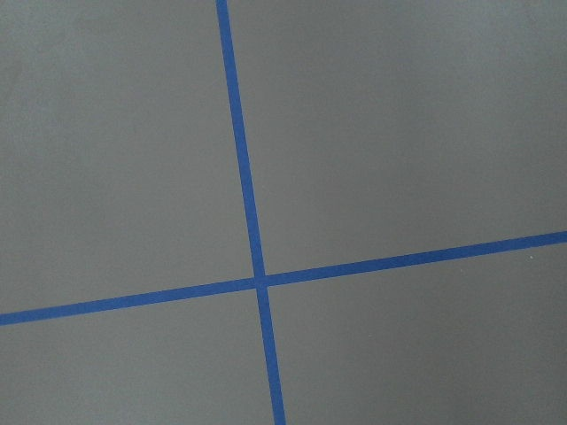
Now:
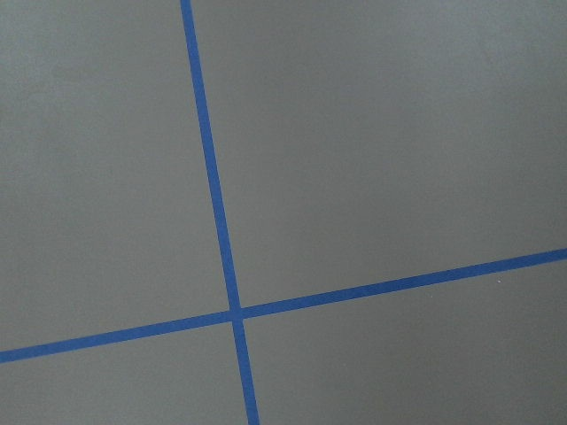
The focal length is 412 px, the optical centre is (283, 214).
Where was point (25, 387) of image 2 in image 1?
[45, 347]
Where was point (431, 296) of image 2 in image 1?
[460, 269]
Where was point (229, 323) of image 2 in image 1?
[254, 290]
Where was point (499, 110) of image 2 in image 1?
[541, 79]
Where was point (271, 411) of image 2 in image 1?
[293, 379]
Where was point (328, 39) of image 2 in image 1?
out of view
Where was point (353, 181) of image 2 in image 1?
[386, 148]
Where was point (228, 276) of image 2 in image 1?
[253, 243]
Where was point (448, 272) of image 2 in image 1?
[480, 246]
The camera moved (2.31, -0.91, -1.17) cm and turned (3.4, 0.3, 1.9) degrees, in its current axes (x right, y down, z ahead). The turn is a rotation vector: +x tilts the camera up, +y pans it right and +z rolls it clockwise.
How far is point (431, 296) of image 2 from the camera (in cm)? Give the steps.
Same point in image 1: (460, 269)
Lens distortion: small
Corrected for the turn = (460, 269) rotated by (-3.4, -0.3, -1.9) degrees = (461, 288)
Parallax in x = 461 − 431 = 30 px
Pixels from centre = 461 − 283 = 178 px
Depth = (focal length × move right − pixels from centre × move ahead) ÷ parallax = (412 × 2.31 − 178 × (-1.17)) ÷ 30 = (951.72 − (-208.26)) ÷ 30 = 1159.98 ÷ 30 = 38.7 cm
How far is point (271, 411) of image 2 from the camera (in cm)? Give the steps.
Same point in image 1: (293, 379)
Lens distortion: small
Corrected for the turn = (293, 379) rotated by (-3.4, -0.3, -1.9) degrees = (297, 408)
Parallax in x = 297 − 271 = 26 px
Pixels from centre = 297 − 283 = 14 px
Depth = (focal length × move right − pixels from centre × move ahead) ÷ parallax = (412 × 2.31 − 14 × (-1.17)) ÷ 26 = (951.72 − (-16.38)) ÷ 26 = 968.1 ÷ 26 = 37.2 cm
